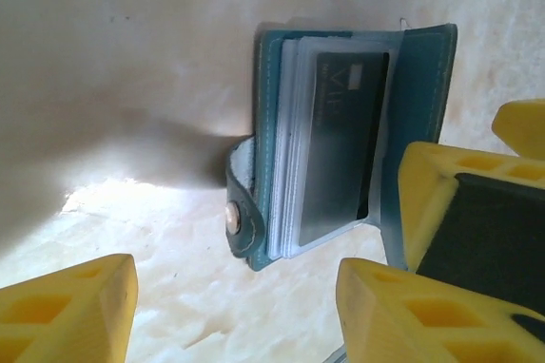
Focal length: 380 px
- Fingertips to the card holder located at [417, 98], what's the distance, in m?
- ~0.114 m
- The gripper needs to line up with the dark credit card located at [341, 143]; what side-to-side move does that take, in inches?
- Right: 1.8 in
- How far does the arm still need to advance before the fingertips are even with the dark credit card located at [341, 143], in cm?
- ~7.9 cm
